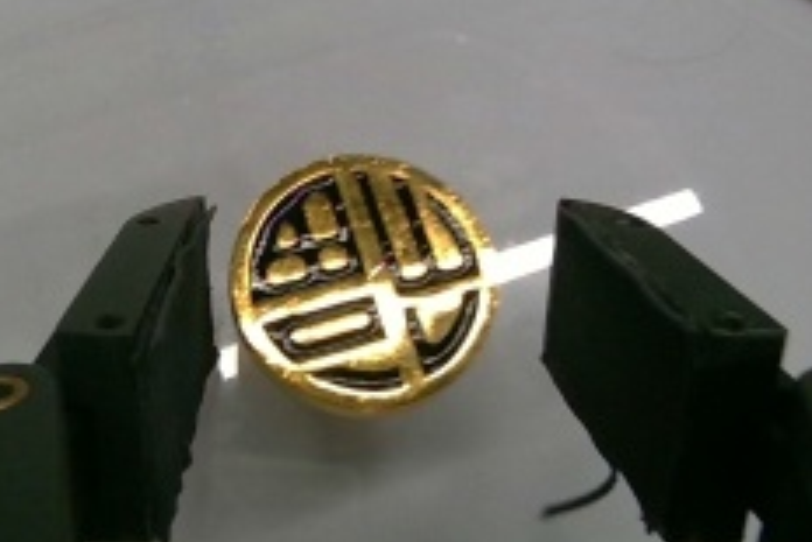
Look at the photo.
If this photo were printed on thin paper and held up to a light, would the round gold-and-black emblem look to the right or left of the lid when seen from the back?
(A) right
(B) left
B
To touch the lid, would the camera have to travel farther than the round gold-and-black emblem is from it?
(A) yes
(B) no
A
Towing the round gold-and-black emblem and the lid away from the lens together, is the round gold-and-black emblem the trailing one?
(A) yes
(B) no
A
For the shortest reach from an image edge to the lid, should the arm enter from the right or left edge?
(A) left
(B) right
A
